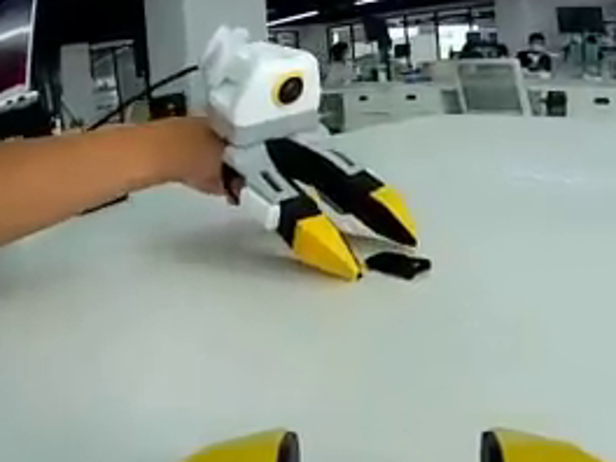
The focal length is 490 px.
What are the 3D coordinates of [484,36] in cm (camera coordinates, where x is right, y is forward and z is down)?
(184.2, 481.0, -212.5)

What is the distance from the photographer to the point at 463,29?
15.967 ft

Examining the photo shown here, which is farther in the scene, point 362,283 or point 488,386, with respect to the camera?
point 362,283

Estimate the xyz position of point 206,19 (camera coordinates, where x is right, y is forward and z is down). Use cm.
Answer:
(-109.0, 463.6, -210.8)

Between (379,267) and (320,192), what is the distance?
8.6 centimetres

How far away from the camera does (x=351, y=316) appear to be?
26.3cm

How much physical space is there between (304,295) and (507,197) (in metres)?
0.238

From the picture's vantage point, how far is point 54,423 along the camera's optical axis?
19.8cm

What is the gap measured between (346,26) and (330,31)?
205 mm

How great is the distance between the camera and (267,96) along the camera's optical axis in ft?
1.128

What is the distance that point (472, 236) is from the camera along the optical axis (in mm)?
347

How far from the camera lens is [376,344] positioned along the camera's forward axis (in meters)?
0.232

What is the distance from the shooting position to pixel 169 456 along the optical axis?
17.4 cm

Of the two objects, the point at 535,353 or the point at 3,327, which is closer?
the point at 535,353

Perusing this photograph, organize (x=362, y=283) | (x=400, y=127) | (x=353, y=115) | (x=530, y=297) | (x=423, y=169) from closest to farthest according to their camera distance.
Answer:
(x=530, y=297) → (x=362, y=283) → (x=423, y=169) → (x=400, y=127) → (x=353, y=115)

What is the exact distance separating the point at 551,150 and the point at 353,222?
40.2 centimetres

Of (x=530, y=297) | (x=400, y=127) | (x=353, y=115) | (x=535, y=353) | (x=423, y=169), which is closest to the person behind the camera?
(x=535, y=353)

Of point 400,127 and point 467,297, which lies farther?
point 400,127

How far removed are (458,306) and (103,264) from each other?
297 mm

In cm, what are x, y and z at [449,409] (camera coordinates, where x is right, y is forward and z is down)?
(5.3, 17.7, 7.0)

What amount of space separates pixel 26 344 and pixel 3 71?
2.586 feet

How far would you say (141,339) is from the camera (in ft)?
0.882

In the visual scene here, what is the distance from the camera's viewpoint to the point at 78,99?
5.621m
